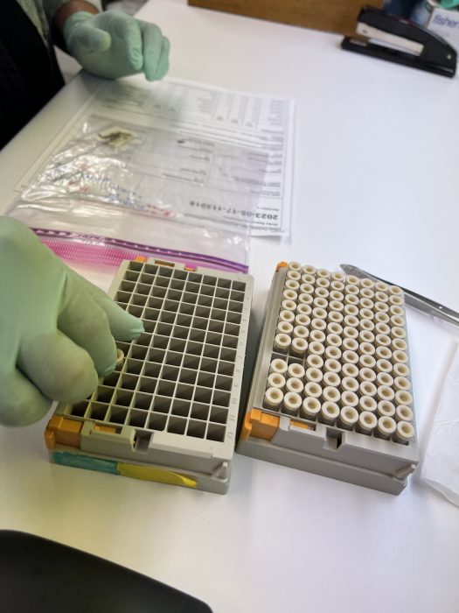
Estimate the camera's range to the orange latch at pixel (260,425).
(A) 2004 mm
(B) 684 mm
(C) 1171 mm
(D) 399 mm

D

how far away is the plastic zip bag from the camera in this shot
(A) 1224 mm
(B) 568 mm
(C) 2638 mm
(D) 5686 mm

B

depth check: pixel (281,128) vs the black stapler, which is farther
(A) pixel (281,128)
(B) the black stapler

B

Does pixel (420,166) appear closer to the camera than pixel (166,237) in this picture?
(A) No
(B) Yes

A

Looking at this photo, what's the depth of pixel (368,345)?
(A) 437 mm
(B) 134 mm
(C) 242 mm

A

Taking depth into account, what's the distance between the black stapler at pixel (400,42) and the orange latch at pixel (260,425)?
(A) 620 mm
(B) 194 mm
(C) 347 mm
(D) 108 mm

A

